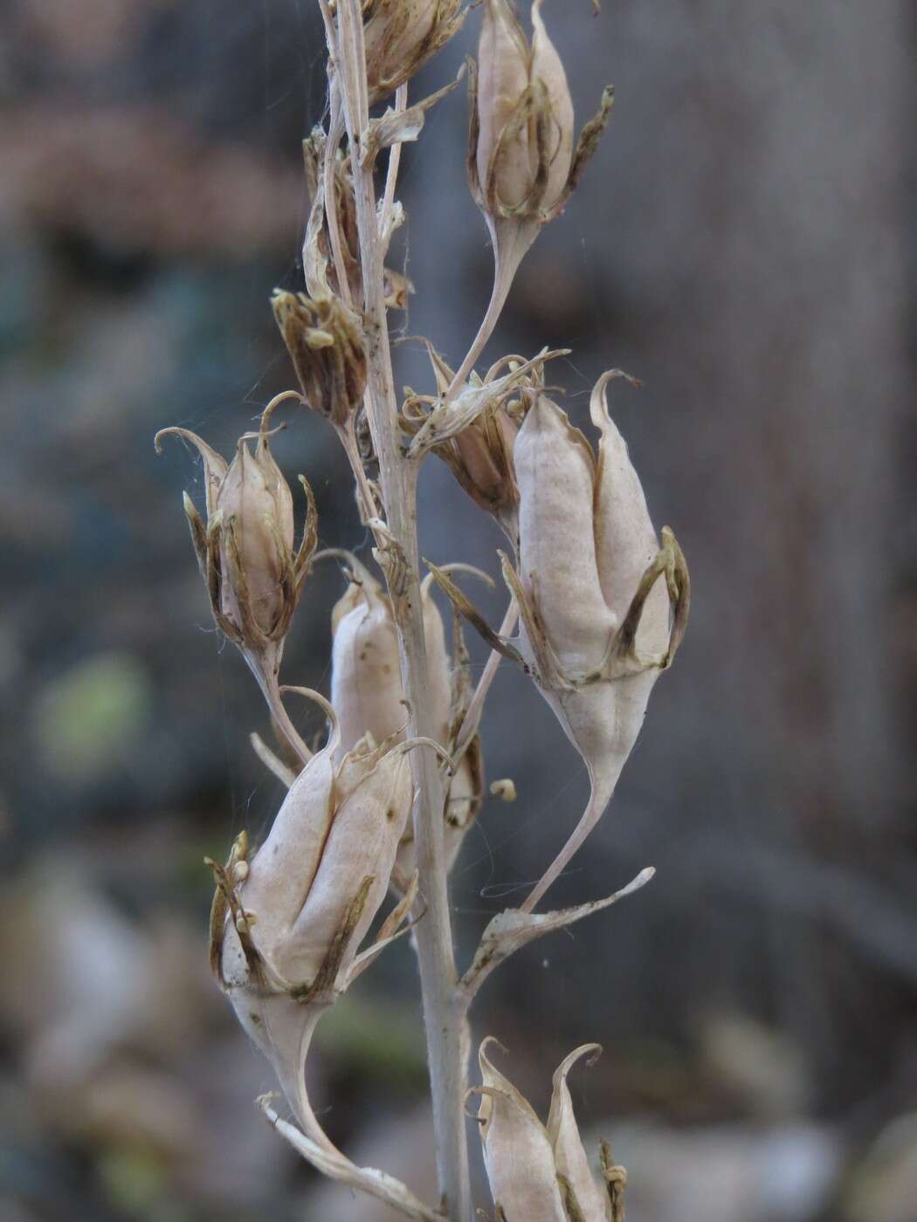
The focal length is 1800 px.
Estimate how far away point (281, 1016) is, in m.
0.097
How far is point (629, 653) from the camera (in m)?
0.096
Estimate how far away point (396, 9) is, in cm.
9.8
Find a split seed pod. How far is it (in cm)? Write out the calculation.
Location: (592, 590)
Endpoints: (529, 909), (596, 385)
Size in the image = sqrt((596 - 529)**2 + (909 - 385)**2) = 528 px
Real size ~ 2.8 cm
Depth = focal length * real size / size in the image = 1800 * 2.8 / 528 = 9.5 cm
